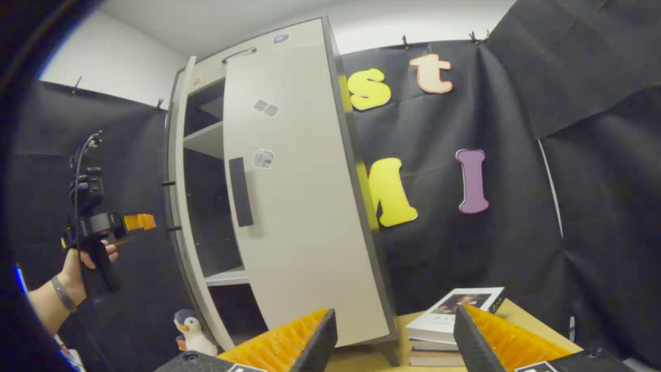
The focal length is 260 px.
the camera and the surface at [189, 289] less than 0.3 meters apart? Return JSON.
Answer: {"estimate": false}
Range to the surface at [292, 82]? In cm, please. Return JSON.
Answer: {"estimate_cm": 58.7}
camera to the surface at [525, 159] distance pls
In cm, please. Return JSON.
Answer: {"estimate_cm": 86.5}
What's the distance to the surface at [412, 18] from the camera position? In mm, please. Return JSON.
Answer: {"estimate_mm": 1242}
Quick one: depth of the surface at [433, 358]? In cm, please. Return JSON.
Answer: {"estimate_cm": 42.4}
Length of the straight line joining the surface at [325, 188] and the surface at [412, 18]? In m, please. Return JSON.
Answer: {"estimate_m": 1.482}
